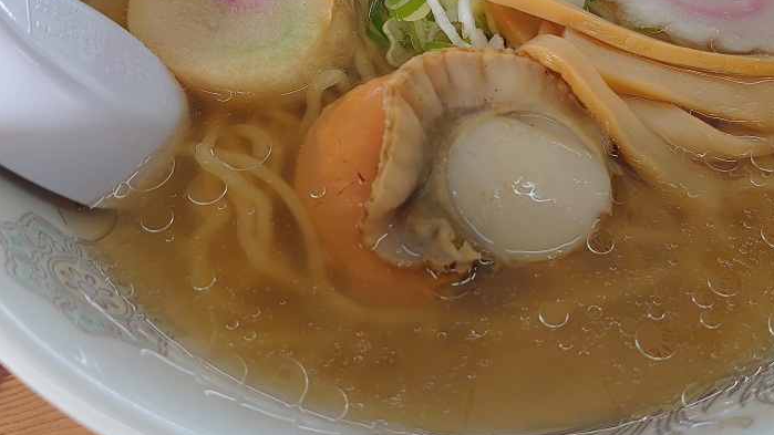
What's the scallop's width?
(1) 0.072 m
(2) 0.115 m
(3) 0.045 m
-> 3
